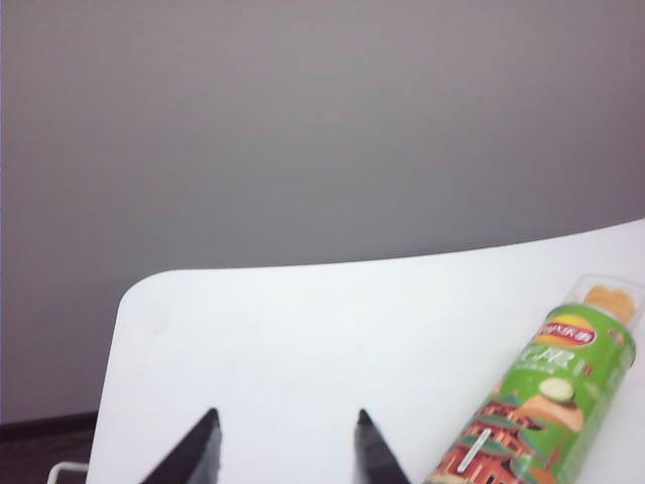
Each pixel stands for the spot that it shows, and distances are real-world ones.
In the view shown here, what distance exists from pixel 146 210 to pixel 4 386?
539 mm

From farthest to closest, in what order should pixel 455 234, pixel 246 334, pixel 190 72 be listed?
pixel 455 234, pixel 190 72, pixel 246 334

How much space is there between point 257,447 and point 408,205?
2.161ft

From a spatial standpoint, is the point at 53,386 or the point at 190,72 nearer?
the point at 190,72

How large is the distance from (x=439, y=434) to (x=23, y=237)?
2.524ft

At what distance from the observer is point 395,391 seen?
364 mm

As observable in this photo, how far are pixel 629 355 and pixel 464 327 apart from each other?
0.13 meters

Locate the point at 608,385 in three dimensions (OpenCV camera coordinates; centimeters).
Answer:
(18.7, 9.6, 31.0)

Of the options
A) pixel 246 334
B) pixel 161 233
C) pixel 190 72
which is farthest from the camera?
pixel 161 233

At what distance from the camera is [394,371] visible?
1.253 ft

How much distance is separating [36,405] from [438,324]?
3.243ft

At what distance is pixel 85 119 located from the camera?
697 millimetres

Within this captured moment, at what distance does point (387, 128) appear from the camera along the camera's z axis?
2.634 feet

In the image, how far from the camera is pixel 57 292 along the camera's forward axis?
2.826ft

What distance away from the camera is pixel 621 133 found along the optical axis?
914 mm

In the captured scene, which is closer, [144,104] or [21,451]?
[144,104]

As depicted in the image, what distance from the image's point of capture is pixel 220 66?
2.270 feet

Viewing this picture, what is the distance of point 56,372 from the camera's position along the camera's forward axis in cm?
97.1

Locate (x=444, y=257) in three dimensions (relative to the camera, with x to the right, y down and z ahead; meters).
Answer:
(0.131, 0.017, 0.527)

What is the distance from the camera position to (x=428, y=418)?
34.4 cm

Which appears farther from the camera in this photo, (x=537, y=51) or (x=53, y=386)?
(x=53, y=386)

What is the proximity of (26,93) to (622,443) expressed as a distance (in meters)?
0.81

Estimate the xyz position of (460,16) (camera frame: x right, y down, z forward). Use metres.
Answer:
(0.202, -0.355, 0.721)
